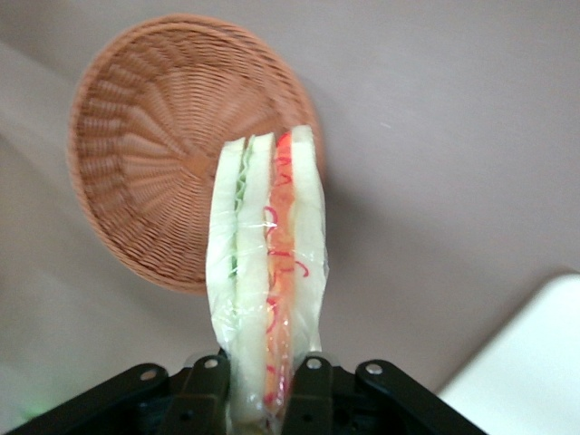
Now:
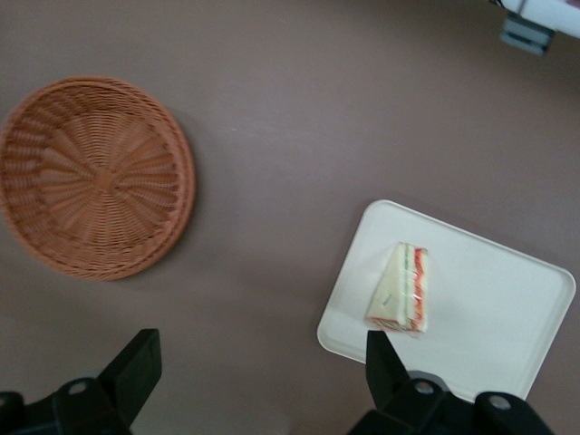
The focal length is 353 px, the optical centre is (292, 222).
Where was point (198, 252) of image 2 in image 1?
hidden
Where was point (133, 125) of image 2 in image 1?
[247, 95]
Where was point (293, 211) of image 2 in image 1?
[439, 258]
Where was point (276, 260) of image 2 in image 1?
[397, 314]
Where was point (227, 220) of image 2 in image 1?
[344, 248]
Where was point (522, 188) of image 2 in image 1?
out of view
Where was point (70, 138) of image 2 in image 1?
[164, 97]
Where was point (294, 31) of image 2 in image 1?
out of view
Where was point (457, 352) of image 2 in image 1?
out of view
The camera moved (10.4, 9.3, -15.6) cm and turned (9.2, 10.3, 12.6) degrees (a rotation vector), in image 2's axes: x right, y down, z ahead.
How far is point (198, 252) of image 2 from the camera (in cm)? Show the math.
Same point in image 1: hidden, so can't triangulate
Estimated depth ≈ 56.7 cm
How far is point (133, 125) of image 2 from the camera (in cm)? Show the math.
Same point in image 1: (247, 95)
Lens distortion: small
Without the rotation = (247, 95) rotated by (-9.2, -10.3, -12.6) degrees = (163, 171)
Parallax in y = 171 - 125 = 46 px
Pixels from centre = 171 - 222 = -51 px
Depth = (focal length · move down - pixels from centre · move ahead) / parallax = (353 · 9.3 - (-51) · (-15.6)) / 46 = (3282.9 - 795.6) / 46 = 2487.3 / 46 = 54.1 cm
